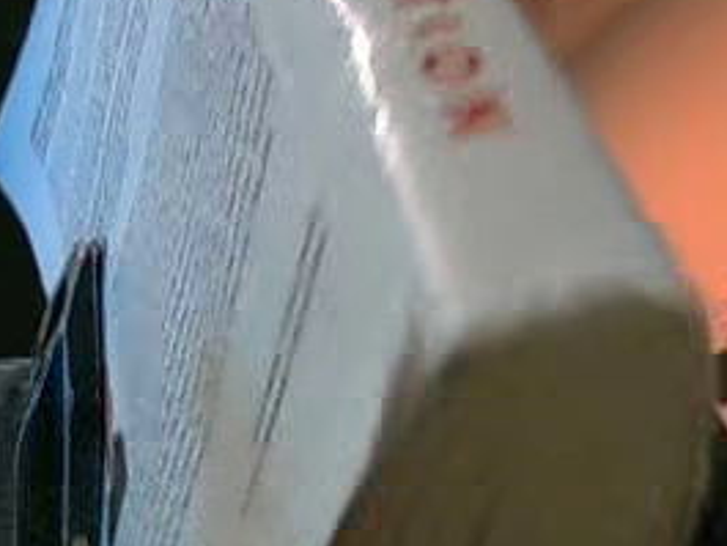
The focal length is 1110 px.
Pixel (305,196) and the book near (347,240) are 0.006 m apart.
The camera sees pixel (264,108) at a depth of 0.078 m.
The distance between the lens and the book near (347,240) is 0.066 m.
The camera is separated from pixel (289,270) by 0.073 m.
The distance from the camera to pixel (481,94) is 0.064 m.
